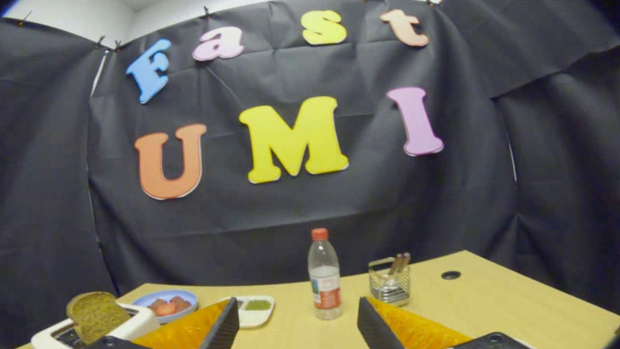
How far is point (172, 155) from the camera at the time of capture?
86.9cm

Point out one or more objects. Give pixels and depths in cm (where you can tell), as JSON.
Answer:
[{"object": "bottle", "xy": [325, 285], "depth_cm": 45.2}, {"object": "wire holder", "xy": [390, 282]}, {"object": "toaster", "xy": [54, 345]}, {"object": "small white dish", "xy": [255, 309], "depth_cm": 51.0}, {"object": "blue dish", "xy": [167, 306], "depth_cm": 49.1}, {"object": "table", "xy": [500, 311]}]

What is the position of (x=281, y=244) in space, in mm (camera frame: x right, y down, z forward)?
(-99, 280, 833)

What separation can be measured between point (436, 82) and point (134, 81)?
4.507 ft

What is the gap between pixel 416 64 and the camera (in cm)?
89.6

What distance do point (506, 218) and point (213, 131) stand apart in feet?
4.22

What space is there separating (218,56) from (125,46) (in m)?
0.70

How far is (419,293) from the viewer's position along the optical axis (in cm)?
49.4

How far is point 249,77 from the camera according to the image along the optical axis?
2.979ft

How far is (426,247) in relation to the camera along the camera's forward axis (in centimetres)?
84.5

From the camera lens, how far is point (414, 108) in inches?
34.81

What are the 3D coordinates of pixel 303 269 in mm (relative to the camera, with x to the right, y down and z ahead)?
(-21, 384, 822)

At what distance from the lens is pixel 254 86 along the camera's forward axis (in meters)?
0.91

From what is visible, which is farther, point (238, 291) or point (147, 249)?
point (147, 249)

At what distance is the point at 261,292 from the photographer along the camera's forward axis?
26.09 inches

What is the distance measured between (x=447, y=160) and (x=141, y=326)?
1042 mm

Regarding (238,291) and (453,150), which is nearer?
(238,291)
